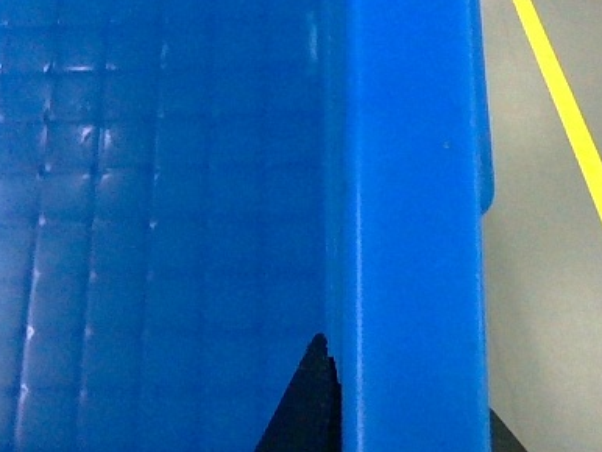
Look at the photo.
which is nearer, the spot at pixel (x=337, y=434) or the spot at pixel (x=180, y=412)
spot at pixel (x=337, y=434)
